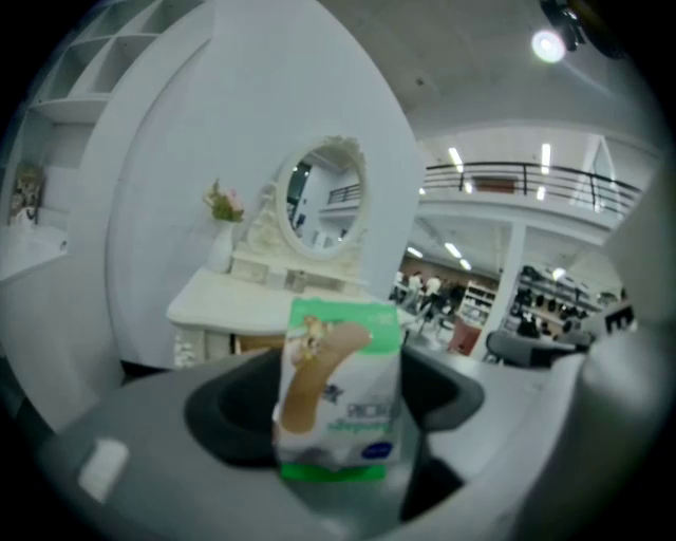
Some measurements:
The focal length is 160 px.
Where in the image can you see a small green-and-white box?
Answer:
(339, 392)
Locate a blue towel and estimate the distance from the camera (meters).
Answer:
blue towel not found
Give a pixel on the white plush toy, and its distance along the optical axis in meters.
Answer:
not in this picture
